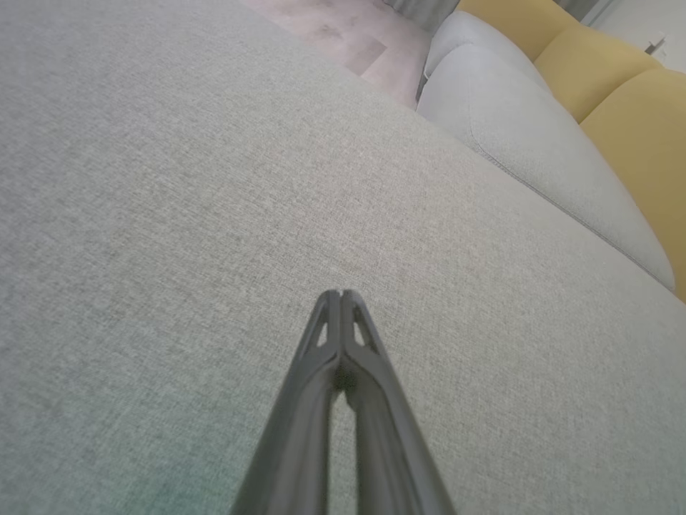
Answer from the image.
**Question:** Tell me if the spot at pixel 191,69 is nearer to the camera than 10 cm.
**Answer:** No.

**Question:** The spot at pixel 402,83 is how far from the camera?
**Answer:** 178.8 cm from the camera.

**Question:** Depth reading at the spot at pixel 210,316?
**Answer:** Its depth is about 14.0 cm.

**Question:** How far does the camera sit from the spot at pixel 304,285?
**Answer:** Roughly 16.6 cm.

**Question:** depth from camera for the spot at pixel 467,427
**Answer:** About 16.1 cm.

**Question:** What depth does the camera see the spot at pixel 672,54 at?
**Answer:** 163.7 cm from the camera.

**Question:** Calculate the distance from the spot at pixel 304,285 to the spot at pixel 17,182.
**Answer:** It's about 12.6 cm.

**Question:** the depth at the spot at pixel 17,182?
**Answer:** 13.6 cm from the camera.

